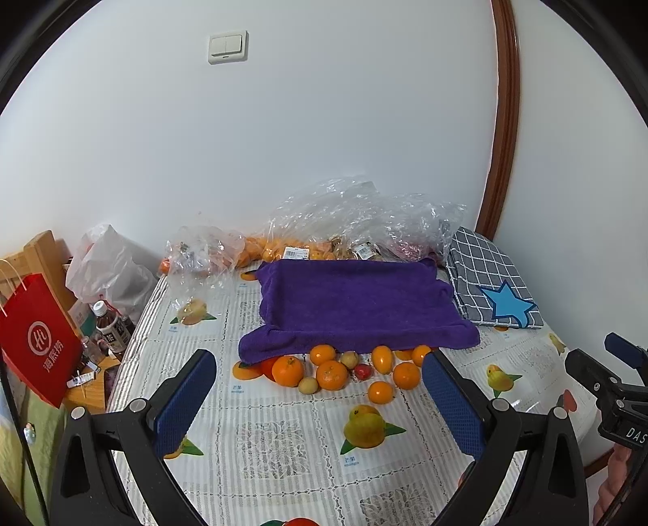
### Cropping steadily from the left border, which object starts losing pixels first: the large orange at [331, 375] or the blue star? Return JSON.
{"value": "the large orange"}

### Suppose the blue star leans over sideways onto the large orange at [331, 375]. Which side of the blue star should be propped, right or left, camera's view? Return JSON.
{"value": "left"}

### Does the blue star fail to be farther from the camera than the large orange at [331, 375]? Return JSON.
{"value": "no"}

